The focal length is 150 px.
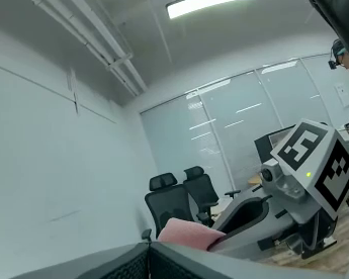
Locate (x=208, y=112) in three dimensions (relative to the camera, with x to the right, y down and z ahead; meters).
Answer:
(0.577, -0.453, 2.630)

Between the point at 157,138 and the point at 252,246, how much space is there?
253.1cm

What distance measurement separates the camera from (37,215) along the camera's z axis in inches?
22.75

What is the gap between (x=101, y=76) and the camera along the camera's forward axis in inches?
94.79

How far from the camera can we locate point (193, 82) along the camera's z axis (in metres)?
2.74

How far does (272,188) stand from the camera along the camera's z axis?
17.5 cm

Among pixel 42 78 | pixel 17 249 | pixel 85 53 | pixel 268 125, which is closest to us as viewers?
pixel 17 249

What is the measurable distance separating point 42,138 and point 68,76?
3.230 ft

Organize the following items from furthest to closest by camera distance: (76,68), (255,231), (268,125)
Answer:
1. (268,125)
2. (76,68)
3. (255,231)

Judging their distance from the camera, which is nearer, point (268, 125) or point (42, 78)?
point (42, 78)

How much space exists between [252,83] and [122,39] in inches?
87.83

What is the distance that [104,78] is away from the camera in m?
2.51

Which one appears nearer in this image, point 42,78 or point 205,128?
point 42,78

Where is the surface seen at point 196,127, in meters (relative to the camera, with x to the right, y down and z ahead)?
(0.370, -0.213, 2.608)

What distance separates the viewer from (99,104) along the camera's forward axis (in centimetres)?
194.3

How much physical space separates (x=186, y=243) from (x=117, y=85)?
3.21 metres

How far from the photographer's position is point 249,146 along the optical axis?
2.46 metres

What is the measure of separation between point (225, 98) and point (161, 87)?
1.12 meters

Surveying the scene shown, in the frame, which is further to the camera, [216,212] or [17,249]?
[216,212]

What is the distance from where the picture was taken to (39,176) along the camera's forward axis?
0.71m

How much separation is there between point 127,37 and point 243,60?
208.2 centimetres

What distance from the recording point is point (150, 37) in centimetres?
270.4

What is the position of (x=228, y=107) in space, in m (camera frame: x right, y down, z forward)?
(0.918, -0.546, 2.613)
